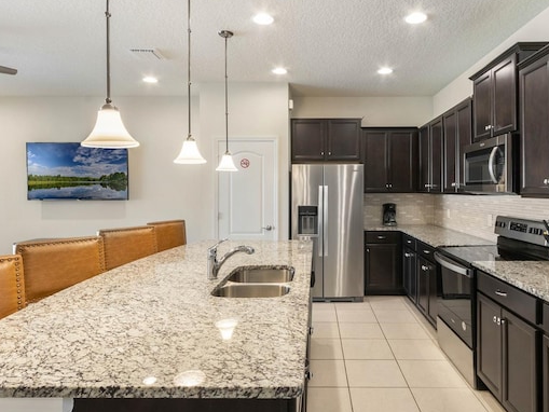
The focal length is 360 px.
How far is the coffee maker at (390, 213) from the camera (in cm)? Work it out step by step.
Endpoints: (389, 202), (389, 226)
Physical span ≈ 33.4 cm
Span in the image = 226 - 202 = 24 px
Depth = focal length * physical span / span in the image = 360 * 33.4 / 24 = 501.0 cm
